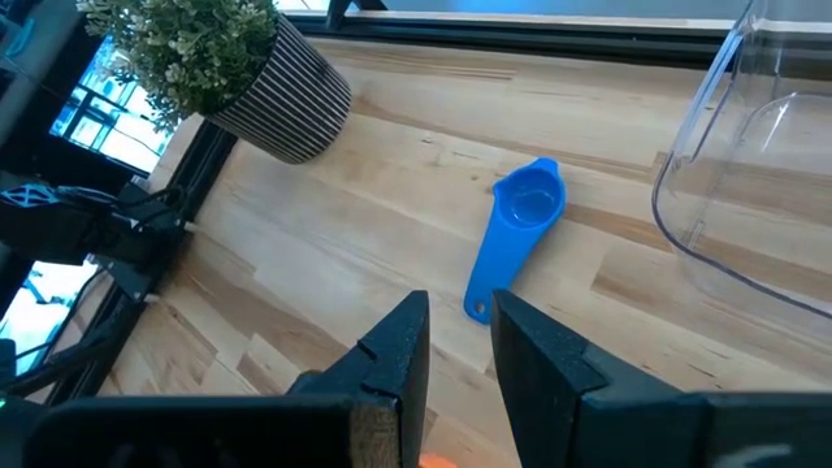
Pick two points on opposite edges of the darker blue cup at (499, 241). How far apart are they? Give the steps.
Actual span ~ 12.7 cm
Endpoints: (463, 295), (554, 159)
Apparent span = sqrt((554 - 463)**2 + (295 - 159)**2) = 164 px
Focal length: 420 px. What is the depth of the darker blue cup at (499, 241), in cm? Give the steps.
Distance from the camera = focal length * actual span / apparent span = 420 * 12.7 / 164 = 32.5 cm
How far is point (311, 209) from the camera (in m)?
0.473
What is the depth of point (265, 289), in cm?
46.9
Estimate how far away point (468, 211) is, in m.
0.372
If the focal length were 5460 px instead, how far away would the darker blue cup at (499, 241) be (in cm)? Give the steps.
Distance from the camera = focal length * actual span / apparent span = 5460 * 12.7 / 164 = 422.8 cm
